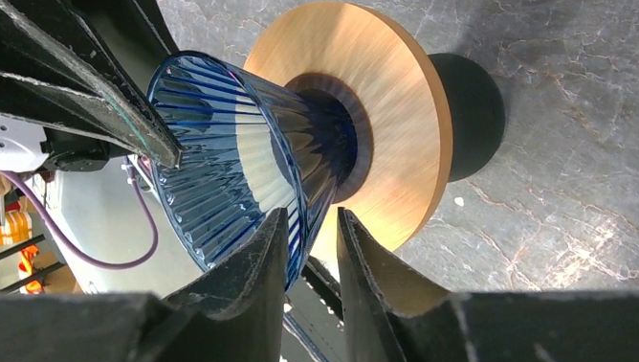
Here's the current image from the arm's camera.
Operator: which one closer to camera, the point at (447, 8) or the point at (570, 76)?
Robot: the point at (570, 76)
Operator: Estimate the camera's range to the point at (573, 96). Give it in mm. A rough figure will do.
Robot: approximately 243 millimetres
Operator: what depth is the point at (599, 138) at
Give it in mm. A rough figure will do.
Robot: approximately 240 millimetres
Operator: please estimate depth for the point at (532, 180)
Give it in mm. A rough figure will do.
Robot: approximately 269 millimetres
